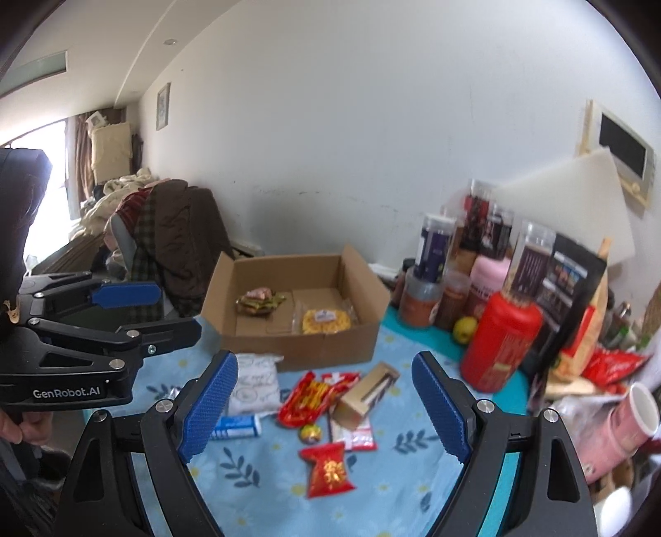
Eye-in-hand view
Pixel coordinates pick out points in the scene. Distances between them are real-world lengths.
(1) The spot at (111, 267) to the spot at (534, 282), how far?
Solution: 72.3 inches
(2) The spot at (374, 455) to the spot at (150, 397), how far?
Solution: 12.8 inches
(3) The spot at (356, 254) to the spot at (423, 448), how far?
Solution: 14.0 inches
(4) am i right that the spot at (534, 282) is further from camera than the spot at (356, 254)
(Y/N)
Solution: N
